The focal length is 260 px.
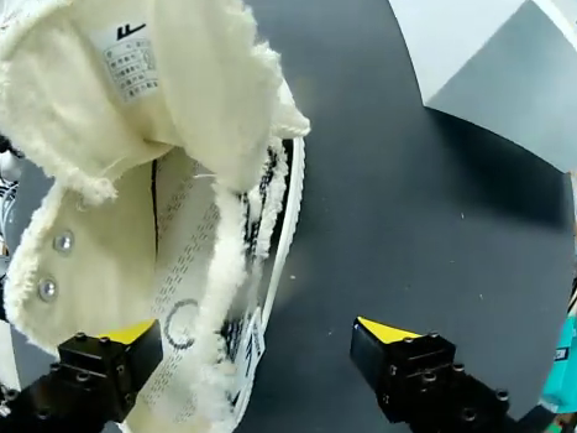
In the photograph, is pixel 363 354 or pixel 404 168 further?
pixel 404 168

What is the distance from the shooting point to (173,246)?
139mm

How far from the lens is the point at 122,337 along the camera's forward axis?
74 mm

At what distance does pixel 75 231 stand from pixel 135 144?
4.1 cm

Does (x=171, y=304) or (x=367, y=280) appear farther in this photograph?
(x=367, y=280)

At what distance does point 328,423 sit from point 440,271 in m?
0.14

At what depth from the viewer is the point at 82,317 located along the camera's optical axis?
7.5 centimetres

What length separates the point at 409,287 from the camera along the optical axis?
15.9 cm

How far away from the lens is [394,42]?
189mm

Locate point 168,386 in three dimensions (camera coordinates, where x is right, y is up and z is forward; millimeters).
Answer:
(-72, -105, 123)

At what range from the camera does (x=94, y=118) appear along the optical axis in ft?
0.20

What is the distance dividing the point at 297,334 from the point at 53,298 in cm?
13.4

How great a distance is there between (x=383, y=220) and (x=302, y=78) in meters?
0.12

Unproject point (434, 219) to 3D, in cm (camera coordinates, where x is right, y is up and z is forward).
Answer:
(10.6, -0.1, 16.7)

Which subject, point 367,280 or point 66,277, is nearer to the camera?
point 66,277

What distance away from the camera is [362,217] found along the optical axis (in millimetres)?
163

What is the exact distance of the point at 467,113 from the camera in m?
0.17

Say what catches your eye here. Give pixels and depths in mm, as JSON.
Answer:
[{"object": "fleecy cream tongue", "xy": [127, 50], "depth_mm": 56}]
